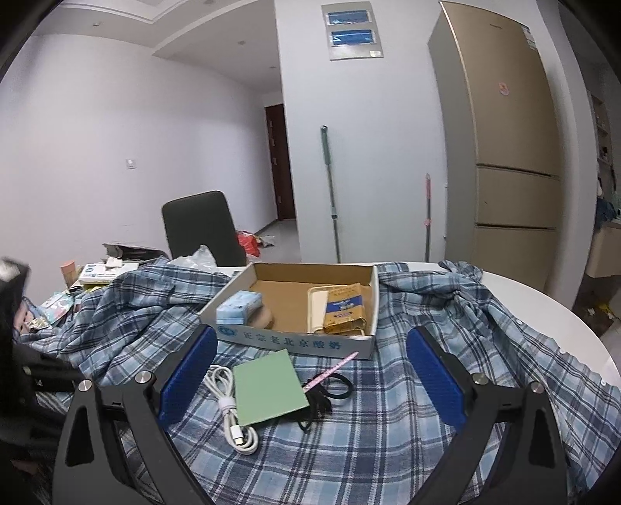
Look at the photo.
Looking at this photo, what's the depth of the spot at (x=386, y=273) (centimetres)? A rough figure will do. Spell it out. Answer: Forty-one centimetres
How far away from the viewer does the spot at (x=391, y=370) sit (centimetres)? A rough figure will do. Spell it out. Answer: Twenty-three centimetres
For this image, determine the depth of the spot at (x=398, y=216). (Unit: centimetres) A rough figure will do. Spell it out. Answer: One hundred thirty-six centimetres
distance camera the spot at (x=348, y=175)
(Unit: centimetres) A rough figure will do. Spell it out. Answer: One hundred thirty-five centimetres
Please give distance of the spot at (x=475, y=229) from the spot at (x=398, y=216). (Unit: centimetres) A rough figure will do. Spell it out. Answer: Fifty-seven centimetres
